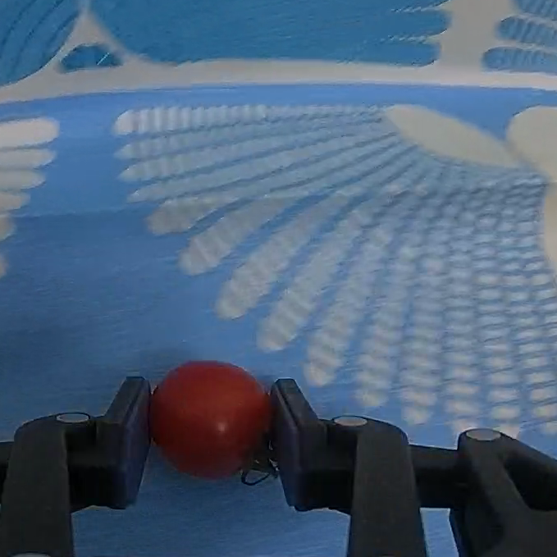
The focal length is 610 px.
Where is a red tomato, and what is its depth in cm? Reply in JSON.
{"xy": [210, 413], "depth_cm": 13.2}
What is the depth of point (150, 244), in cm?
19.3
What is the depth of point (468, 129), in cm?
21.6
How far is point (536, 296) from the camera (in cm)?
18.5
